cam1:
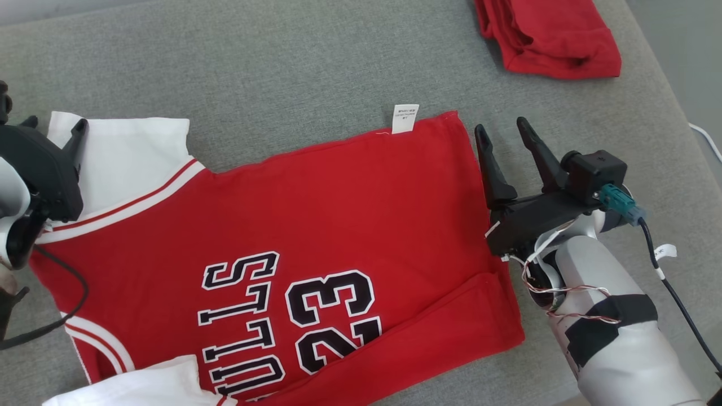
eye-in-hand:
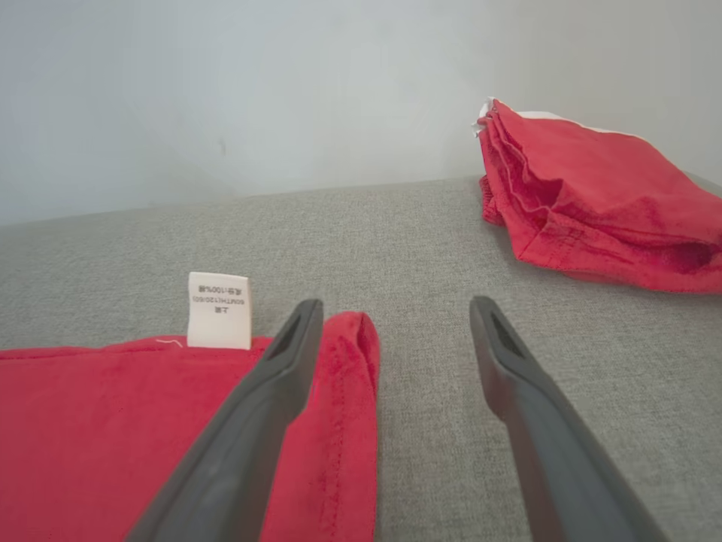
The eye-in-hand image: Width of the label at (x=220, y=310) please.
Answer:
0.026 m
